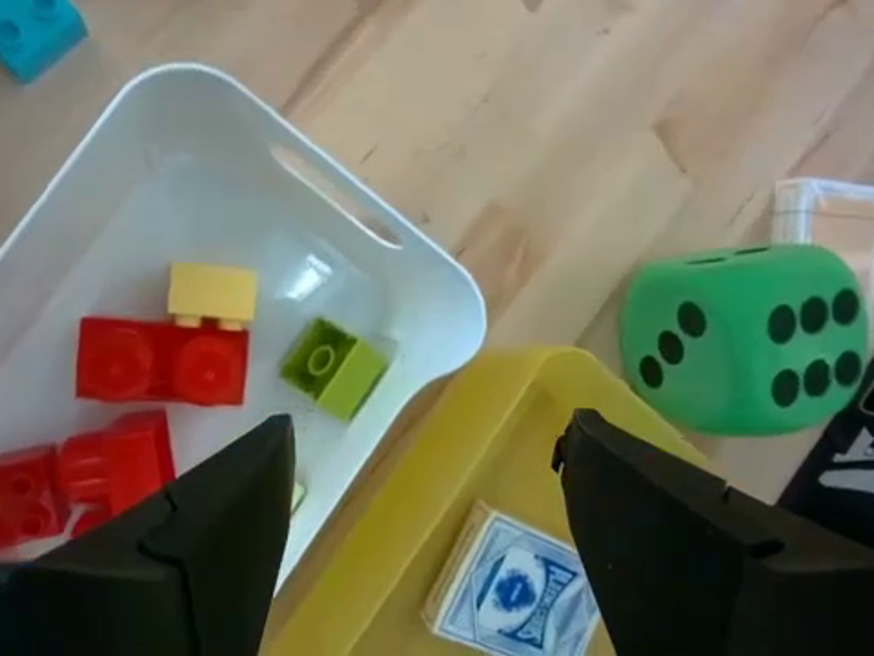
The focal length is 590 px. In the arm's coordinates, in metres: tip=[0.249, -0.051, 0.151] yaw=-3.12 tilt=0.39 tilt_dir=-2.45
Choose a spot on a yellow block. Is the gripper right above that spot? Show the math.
Yellow block: pixel (212, 288)
Spot straight below the gripper: (285, 340)
Gap right in the picture ≈ -0.032 m
Gap up in the picture ≈ 0.024 m
Picture right, in the arm's axes = (cos(yaw), sin(yaw)) = (cos(-3.12), sin(-3.12)) = (-1.000, -0.022)
Picture up, in the arm's axes = (-sin(yaw), cos(yaw)) = (0.022, -1.000)
Move = gap right × picture right + gap up × picture up = -0.032 × (-1.000, -0.022) + 0.024 × (0.022, -1.000) = (0.033, -0.023) m
New position = tip + move = (0.249, -0.051) + (0.033, -0.023) = (0.282, -0.074) m
Distance to move = √(0.033² + (-0.023)²) = 0.040 m
Lined up (within 0.02 m)? 0.040 ≥ 0.02, so no
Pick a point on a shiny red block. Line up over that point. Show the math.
Shiny red block: pixel (146, 361)
Spot straight below the gripper: (285, 340)
Gap right in the picture ≈ -0.056 m
Gap up in the picture ≈ -0.002 m
Picture right, in the arm's axes = (cos(yaw), sin(yaw)) = (cos(-3.12), sin(-3.12)) = (-1.000, -0.022)
Picture up, in the arm's axes = (-sin(yaw), cos(yaw)) = (0.022, -1.000)
Move = gap right × picture right + gap up × picture up = -0.056 × (-1.000, -0.022) + (-0.002) × (0.022, -1.000) = (0.056, 0.003) m
New position = tip + move = (0.249, -0.051) + (0.056, 0.003) = (0.305, -0.048) m
Distance to move = √(0.056² + 0.003²) = 0.056 m
Lined up to begin with (within 0.02 m)? 0.056 ≥ 0.02, so no
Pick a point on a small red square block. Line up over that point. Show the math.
Small red square block: pixel (10, 502)
Spot straight below the gripper: (285, 340)
Gap right in the picture ≈ -0.107 m
Gap up in the picture ≈ -0.055 m
Picture right, in the arm's axes = (cos(yaw), sin(yaw)) = (cos(-3.12), sin(-3.12)) = (-1.000, -0.022)
Picture up, in the arm's axes = (-sin(yaw), cos(yaw)) = (0.022, -1.000)
Move = gap right × picture right + gap up × picture up = -0.107 × (-1.000, -0.022) + (-0.055) × (0.022, -1.000) = (0.106, 0.057) m
New position = tip + move = (0.249, -0.051) + (0.106, 0.057) = (0.355, 0.006) m
Distance to move = √(0.106² + 0.057²) = 0.120 m
Lined up to begin with (within 0.02 m)? 0.120 ≥ 0.02, so no
